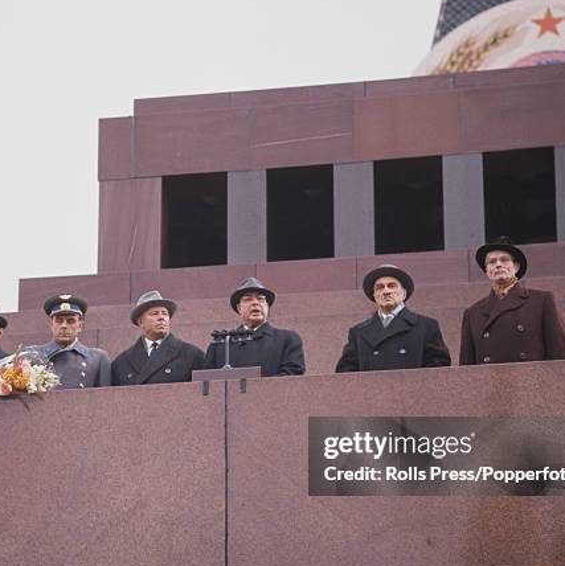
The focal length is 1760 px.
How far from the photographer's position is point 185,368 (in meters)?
12.5

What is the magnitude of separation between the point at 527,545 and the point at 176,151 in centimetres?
1090

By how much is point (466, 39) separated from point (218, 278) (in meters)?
7.42

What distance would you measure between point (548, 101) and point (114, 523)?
10222 mm

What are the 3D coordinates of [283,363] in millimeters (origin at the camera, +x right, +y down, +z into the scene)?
(9, 566, 12409)

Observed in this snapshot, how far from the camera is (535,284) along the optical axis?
16.4 m

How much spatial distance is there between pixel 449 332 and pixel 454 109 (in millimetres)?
5597

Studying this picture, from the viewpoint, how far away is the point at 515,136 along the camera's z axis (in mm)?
20227

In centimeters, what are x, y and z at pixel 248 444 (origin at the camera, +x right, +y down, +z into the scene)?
(-23, 107, 1156)

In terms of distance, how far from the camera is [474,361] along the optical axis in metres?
12.2

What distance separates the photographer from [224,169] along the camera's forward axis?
20867mm

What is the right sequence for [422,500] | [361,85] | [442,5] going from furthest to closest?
[442,5] → [361,85] → [422,500]

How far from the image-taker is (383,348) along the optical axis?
12.1 metres

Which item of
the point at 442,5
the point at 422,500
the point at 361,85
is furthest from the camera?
the point at 442,5

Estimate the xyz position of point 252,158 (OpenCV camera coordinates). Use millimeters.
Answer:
(-361, -1482, 20848)

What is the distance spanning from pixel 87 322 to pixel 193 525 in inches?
242

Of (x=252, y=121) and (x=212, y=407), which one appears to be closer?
(x=212, y=407)

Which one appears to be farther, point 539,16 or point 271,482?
point 539,16

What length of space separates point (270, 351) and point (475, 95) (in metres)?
8.68

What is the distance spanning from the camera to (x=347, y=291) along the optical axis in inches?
680

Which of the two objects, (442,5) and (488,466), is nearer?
(488,466)

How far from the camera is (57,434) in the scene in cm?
1191

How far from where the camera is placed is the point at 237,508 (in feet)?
37.5
